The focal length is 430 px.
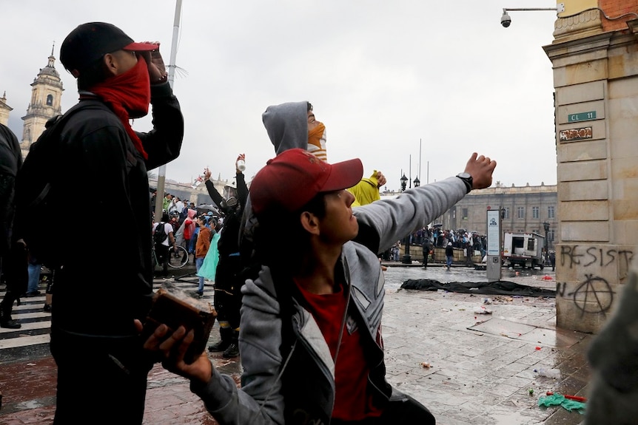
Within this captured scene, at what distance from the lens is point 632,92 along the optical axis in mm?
6883

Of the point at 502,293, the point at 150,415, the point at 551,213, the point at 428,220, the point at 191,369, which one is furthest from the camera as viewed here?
the point at 551,213

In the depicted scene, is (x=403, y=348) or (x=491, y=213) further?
(x=491, y=213)

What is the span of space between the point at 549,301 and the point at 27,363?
1087 centimetres

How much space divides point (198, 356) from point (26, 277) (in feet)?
18.3

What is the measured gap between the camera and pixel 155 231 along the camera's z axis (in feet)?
39.8

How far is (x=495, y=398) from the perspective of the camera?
405 cm

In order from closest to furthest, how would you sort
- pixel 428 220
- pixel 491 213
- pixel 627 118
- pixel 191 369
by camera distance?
pixel 191 369 → pixel 428 220 → pixel 627 118 → pixel 491 213

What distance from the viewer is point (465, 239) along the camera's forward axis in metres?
40.3

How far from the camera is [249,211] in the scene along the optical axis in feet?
7.53

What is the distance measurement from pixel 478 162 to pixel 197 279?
466 inches

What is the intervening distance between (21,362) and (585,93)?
29.2 ft

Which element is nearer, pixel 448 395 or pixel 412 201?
pixel 412 201

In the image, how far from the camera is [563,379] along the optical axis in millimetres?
4555

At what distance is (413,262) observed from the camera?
105 feet

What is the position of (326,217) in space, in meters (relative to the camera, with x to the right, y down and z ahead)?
(0.03, 0.02, 1.69)

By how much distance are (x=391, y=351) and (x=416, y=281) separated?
8343 mm

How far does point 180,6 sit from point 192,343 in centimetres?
1869

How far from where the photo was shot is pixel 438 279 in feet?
57.2

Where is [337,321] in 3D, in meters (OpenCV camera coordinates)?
(0.07, 0.42, 1.67)

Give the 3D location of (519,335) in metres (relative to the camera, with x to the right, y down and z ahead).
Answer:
(3.08, 1.90, 6.61)

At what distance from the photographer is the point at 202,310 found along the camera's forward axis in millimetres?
1174

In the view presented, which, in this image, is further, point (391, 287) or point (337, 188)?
point (391, 287)
